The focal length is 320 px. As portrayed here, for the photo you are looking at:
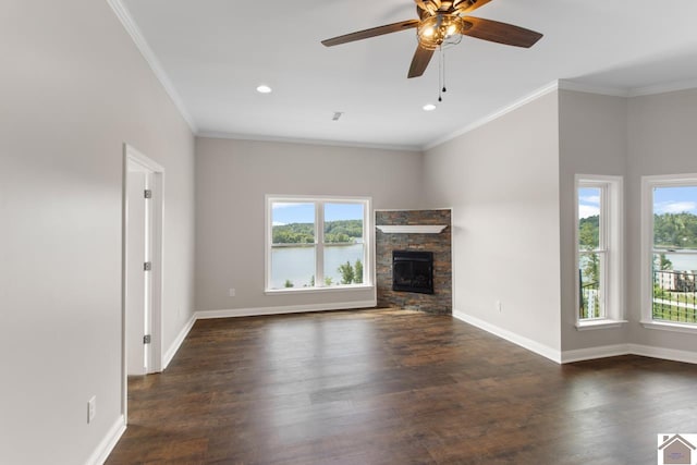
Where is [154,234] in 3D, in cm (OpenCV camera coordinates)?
(-195, 2, 324)

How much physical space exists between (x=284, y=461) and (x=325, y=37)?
310 cm

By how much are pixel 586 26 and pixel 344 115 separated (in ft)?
9.02

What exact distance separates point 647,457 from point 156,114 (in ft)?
15.1

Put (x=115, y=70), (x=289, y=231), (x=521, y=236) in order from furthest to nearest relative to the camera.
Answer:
(x=289, y=231), (x=521, y=236), (x=115, y=70)

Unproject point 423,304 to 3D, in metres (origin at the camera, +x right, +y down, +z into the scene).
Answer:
(1.30, 1.25, 5.65)

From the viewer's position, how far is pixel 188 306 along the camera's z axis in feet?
15.5

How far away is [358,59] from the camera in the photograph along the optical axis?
118 inches

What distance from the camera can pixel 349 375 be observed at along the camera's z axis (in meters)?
3.20

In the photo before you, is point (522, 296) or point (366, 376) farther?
point (522, 296)

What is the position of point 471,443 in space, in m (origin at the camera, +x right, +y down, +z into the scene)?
(0.82, 1.42, 2.17)

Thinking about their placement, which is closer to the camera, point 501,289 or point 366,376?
point 366,376

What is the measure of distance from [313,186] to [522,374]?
4.11 metres

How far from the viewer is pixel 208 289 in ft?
17.2

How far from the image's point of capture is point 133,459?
2031mm

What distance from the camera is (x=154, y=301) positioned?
3266mm

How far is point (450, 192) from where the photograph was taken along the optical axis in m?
5.52

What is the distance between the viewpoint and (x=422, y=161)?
635 centimetres

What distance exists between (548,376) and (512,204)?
79.9 inches

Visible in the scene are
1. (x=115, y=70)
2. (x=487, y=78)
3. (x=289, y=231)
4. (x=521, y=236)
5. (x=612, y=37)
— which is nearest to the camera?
(x=115, y=70)

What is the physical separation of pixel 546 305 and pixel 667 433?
1522mm

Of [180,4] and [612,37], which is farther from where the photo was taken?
[612,37]

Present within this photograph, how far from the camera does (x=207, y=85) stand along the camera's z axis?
3.51 m
